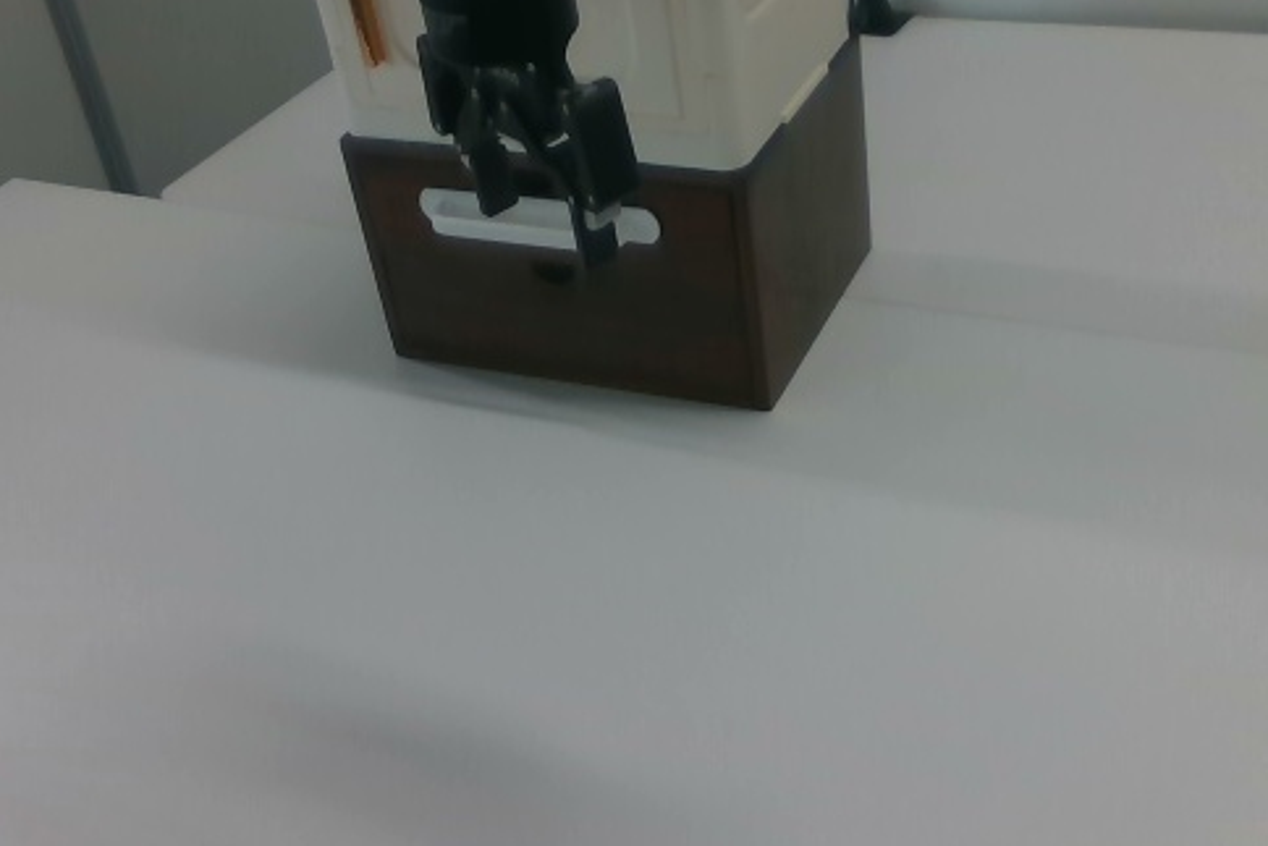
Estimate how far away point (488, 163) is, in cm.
86.6
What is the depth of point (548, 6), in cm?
75.5
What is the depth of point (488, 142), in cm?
86.3
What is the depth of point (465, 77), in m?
0.820
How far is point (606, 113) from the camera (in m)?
0.759
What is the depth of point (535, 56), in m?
0.761
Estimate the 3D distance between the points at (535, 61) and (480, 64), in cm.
2.6
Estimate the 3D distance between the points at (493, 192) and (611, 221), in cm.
10.1
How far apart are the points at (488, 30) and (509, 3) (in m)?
0.016
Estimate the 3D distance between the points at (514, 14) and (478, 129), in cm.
10.3
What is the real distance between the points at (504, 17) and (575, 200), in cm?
9.8
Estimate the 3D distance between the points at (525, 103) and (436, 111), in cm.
9.5
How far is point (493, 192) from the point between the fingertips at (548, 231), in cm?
4.5
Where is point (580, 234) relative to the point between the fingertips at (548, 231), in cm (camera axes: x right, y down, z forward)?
1.9, 0.5, -4.9
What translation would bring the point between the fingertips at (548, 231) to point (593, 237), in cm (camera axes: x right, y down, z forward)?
2.6, 0.6, -5.0
